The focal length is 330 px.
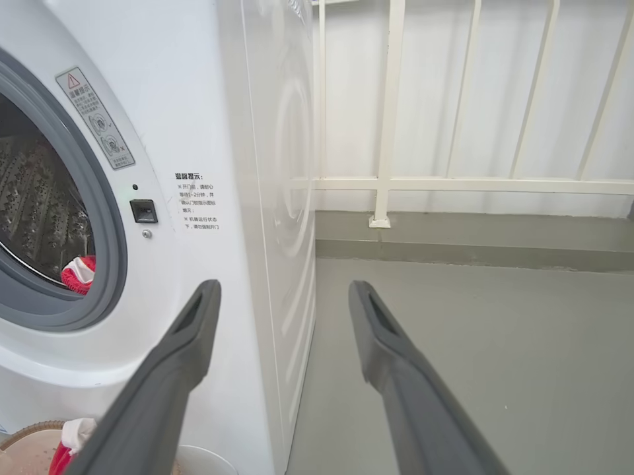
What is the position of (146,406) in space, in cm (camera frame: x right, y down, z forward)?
(-3.4, 3.4, 5.9)

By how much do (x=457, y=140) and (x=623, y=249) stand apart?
59.8cm

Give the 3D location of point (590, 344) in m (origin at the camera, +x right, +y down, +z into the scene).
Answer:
(0.641, 0.253, 0.805)

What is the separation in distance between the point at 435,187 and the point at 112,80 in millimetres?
1151

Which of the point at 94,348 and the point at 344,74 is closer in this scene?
the point at 94,348

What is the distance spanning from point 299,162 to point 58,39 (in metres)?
0.321

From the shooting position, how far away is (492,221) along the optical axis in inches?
50.97

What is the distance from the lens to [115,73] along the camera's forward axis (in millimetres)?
217

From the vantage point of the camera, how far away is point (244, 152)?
0.255 m

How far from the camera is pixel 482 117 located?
3.883 feet

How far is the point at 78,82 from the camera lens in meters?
0.239

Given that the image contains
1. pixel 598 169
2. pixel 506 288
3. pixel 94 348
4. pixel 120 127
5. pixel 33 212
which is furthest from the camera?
pixel 598 169

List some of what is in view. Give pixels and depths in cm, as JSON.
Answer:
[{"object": "white railing", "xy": [390, 112], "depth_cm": 110.5}]

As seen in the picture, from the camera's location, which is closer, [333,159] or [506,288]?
[506,288]

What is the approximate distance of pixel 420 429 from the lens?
62mm

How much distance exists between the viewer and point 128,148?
25.8 centimetres

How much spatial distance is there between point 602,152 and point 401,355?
1437 mm

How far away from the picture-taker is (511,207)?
4.390ft
